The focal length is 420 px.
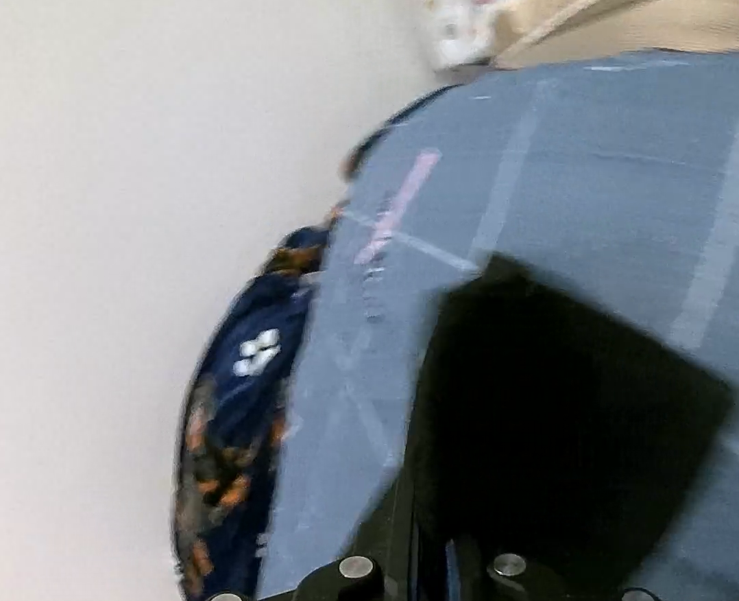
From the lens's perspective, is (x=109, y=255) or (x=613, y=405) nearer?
(x=613, y=405)

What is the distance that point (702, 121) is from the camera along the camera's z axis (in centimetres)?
9.8

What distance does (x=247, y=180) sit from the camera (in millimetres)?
630

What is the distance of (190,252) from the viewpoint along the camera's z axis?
2.078 feet

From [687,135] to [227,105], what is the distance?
647 mm

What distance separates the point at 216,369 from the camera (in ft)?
1.972

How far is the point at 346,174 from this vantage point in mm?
590

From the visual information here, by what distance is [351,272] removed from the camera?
43.6cm

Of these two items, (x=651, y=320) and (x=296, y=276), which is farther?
(x=296, y=276)

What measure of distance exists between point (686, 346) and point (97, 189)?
2.468ft

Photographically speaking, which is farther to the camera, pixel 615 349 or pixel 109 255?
pixel 109 255

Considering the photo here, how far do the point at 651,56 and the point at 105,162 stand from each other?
0.716 metres

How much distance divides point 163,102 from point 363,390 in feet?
1.903

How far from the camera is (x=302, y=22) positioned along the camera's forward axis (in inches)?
23.19

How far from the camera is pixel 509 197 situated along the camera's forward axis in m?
0.196

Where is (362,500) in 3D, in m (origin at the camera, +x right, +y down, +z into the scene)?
(-0.007, 0.131, 0.259)

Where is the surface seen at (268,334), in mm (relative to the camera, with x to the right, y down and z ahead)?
(-144, 45, 590)
